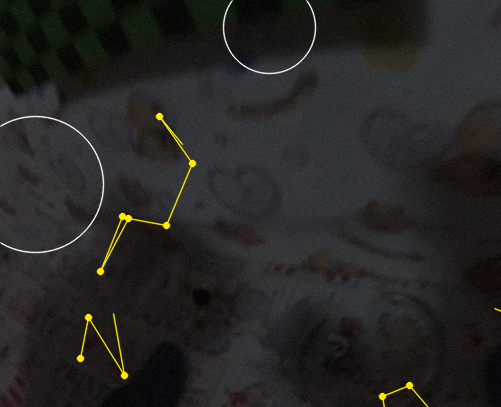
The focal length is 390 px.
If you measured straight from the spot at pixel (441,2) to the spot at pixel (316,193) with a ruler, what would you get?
approximately 0.088 metres
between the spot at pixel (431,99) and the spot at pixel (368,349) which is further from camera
the spot at pixel (368,349)
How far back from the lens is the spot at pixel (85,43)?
approximately 0.117 metres
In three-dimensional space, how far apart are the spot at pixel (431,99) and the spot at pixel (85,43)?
approximately 0.113 metres
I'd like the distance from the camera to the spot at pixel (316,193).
approximately 0.152 metres
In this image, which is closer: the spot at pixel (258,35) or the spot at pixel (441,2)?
the spot at pixel (441,2)
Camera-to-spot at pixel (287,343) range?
approximately 0.176 metres
